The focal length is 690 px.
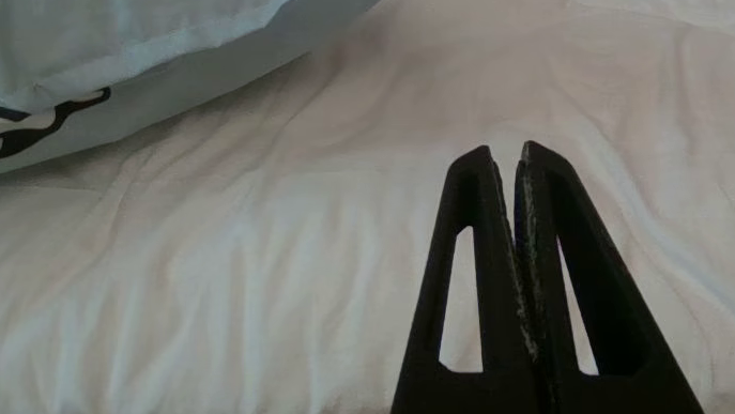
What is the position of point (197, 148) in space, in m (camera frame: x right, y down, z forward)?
(-0.103, -0.036, 0.443)

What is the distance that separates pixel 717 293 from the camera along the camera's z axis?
336 mm

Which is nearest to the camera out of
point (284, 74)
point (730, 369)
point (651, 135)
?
point (730, 369)

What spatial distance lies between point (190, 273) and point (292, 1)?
15.3cm

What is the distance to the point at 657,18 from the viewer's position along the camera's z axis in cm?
50.8

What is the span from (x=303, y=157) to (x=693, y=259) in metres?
0.232

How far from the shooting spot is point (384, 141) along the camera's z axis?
429 millimetres

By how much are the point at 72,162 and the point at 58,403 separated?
0.153 metres

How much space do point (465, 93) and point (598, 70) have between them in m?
0.097

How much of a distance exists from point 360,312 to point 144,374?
0.110 metres

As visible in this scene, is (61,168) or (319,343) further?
(61,168)

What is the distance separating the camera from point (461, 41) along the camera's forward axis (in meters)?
0.508

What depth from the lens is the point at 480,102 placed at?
0.450m

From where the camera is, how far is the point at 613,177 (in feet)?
1.278

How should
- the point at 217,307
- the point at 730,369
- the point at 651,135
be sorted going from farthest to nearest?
the point at 651,135, the point at 217,307, the point at 730,369

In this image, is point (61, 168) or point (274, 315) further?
point (61, 168)

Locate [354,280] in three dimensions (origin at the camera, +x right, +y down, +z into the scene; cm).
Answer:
(-0.6, 3.8, 36.3)

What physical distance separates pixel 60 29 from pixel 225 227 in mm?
130

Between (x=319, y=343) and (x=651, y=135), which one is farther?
(x=651, y=135)

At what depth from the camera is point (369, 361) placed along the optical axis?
0.342 m

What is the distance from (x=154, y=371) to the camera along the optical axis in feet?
1.183

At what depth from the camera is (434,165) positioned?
40.9cm

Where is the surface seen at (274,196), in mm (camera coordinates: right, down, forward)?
(-52, -6, 405)
